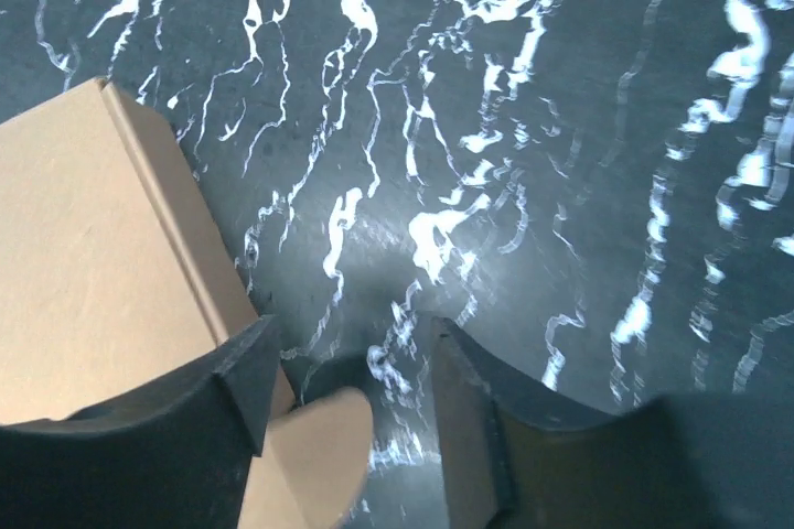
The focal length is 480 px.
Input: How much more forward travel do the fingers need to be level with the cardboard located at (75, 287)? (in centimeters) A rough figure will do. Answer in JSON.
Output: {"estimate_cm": 6}
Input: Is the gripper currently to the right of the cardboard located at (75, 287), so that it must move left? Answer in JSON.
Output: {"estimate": true}
